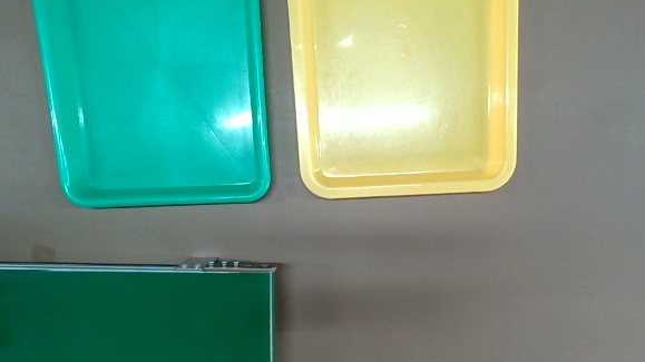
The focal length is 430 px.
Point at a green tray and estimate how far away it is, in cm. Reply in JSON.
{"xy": [152, 55], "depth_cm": 51.4}
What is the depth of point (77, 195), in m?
0.520
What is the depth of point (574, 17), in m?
0.523
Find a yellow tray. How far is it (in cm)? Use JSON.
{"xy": [404, 56], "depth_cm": 52.5}
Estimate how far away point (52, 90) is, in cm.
49.7
